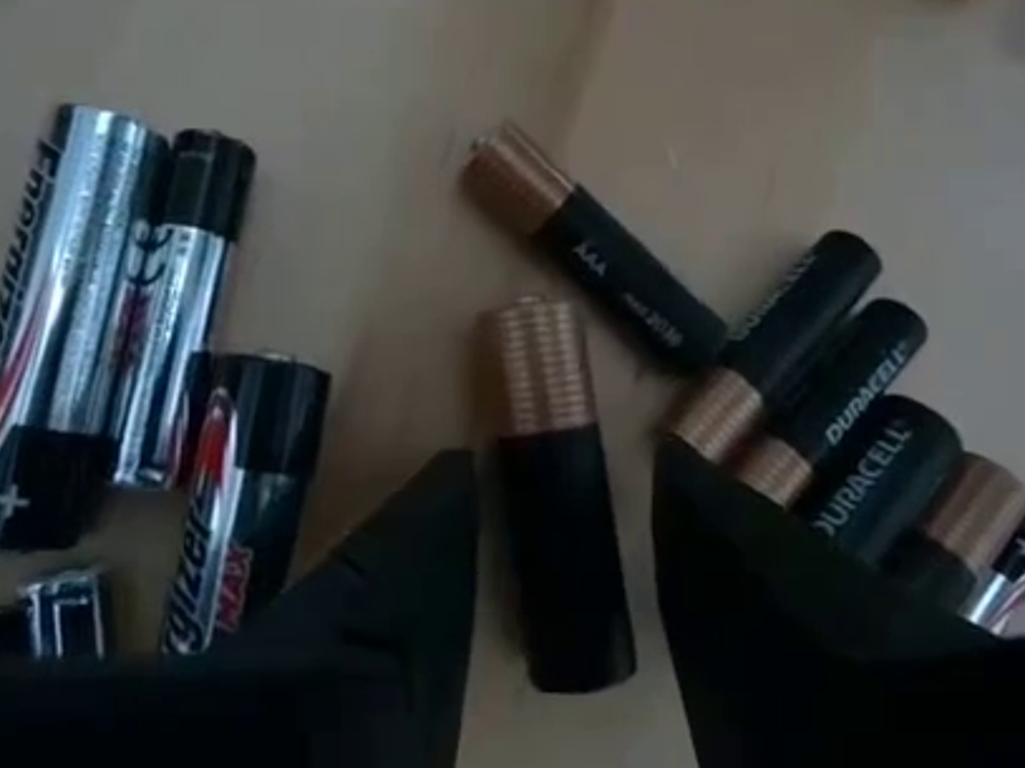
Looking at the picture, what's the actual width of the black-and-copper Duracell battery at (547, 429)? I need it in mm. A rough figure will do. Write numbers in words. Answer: thirteen millimetres
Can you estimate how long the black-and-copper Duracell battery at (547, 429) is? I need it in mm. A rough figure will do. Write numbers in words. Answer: fifty-one millimetres
